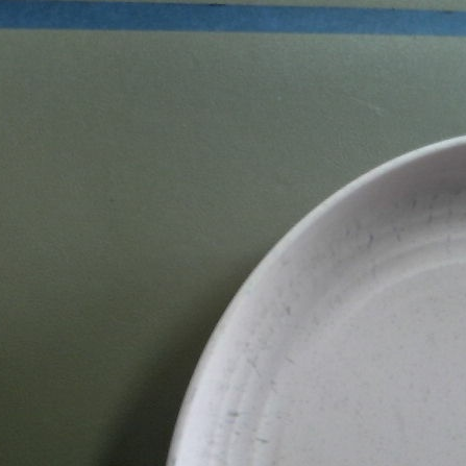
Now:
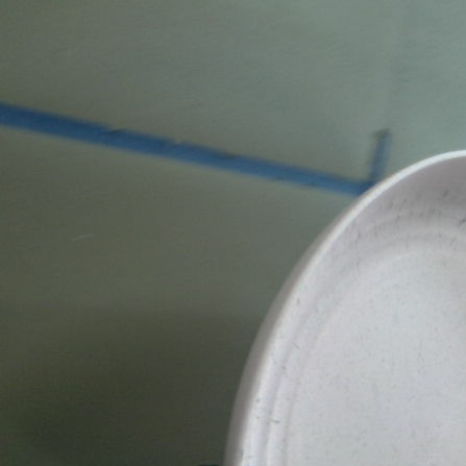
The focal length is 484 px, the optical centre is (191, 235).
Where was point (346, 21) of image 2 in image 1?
out of view
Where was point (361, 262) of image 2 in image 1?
moved
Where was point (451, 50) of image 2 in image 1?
out of view
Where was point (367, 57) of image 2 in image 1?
out of view
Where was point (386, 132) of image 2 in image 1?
out of view
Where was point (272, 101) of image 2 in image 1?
out of view
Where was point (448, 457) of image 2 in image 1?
out of view
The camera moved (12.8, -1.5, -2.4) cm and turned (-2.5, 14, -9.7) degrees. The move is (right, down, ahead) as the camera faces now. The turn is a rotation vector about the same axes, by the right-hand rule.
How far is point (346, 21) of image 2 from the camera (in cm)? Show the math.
In image 1: out of view, so can't triangulate
Estimated depth: about 29.0 cm
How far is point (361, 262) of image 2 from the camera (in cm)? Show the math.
In image 1: it moved, so can't triangulate
Estimated depth: about 19.0 cm
